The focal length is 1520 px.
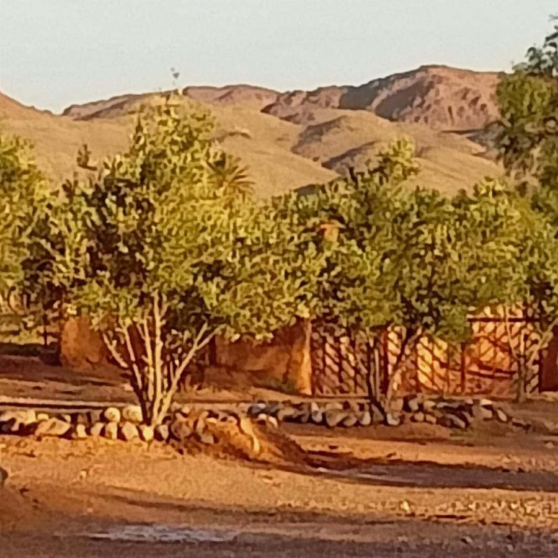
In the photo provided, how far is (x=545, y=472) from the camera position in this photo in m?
22.4

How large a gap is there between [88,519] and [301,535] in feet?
8.23

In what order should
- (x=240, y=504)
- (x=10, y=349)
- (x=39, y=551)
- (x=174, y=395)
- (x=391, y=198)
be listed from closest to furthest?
1. (x=39, y=551)
2. (x=240, y=504)
3. (x=391, y=198)
4. (x=174, y=395)
5. (x=10, y=349)

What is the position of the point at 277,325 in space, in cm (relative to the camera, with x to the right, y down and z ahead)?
(-2, 71, 2319)

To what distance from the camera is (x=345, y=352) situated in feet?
116

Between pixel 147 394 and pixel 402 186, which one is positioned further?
pixel 402 186

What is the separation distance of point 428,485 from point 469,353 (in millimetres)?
17046

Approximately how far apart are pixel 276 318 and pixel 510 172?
19.2ft

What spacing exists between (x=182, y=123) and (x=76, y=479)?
5.58m

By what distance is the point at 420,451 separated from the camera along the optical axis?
2442 cm

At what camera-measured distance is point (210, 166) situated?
22.7 metres

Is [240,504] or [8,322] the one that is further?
[8,322]

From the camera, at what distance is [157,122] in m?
21.6

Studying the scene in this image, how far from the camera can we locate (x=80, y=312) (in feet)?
71.8

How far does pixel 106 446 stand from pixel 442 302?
295 inches

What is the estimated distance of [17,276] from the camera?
81.9 ft

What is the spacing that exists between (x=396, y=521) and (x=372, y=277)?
997cm

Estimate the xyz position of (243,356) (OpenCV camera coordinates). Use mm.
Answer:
(-802, 1767, 34719)

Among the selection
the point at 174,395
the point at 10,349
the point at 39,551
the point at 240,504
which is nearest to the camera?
the point at 39,551

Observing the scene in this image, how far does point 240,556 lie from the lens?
1310 cm

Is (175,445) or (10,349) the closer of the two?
(175,445)

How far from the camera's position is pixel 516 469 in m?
22.5

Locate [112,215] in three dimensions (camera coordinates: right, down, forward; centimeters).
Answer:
(-237, -91, 2164)
